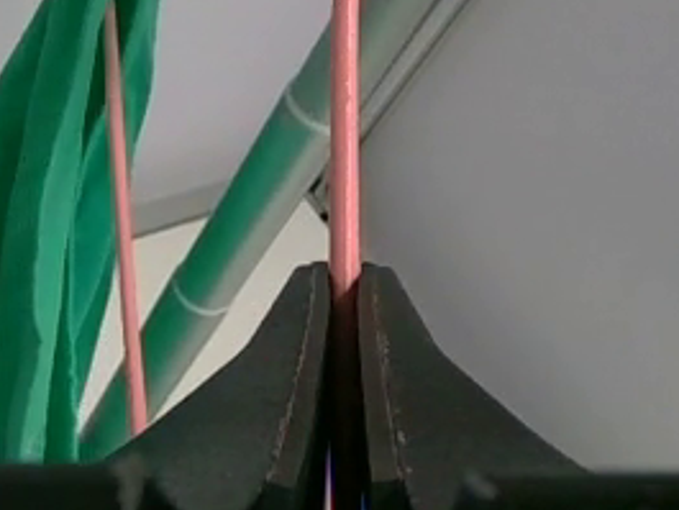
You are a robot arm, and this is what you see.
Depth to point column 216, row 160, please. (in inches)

28.9 inches

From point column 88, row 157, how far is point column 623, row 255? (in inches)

19.4 inches

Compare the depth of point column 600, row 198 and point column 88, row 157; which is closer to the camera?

Point column 88, row 157

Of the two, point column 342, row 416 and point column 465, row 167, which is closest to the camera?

Point column 342, row 416

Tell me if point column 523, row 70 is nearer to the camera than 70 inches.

Yes

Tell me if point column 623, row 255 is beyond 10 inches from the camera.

Yes

